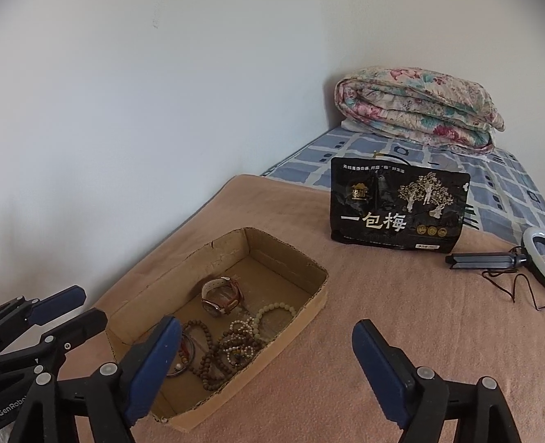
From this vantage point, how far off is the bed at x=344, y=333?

28.7 cm, roughly.

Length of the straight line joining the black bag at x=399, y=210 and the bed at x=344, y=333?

Roughly 21.6 cm.

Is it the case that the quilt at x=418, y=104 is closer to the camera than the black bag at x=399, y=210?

nope

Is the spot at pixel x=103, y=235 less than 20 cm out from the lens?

nope

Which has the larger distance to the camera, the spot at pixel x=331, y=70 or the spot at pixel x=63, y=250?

It would be the spot at pixel x=331, y=70.

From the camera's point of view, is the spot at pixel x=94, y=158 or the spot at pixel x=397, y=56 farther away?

My answer is the spot at pixel x=397, y=56.

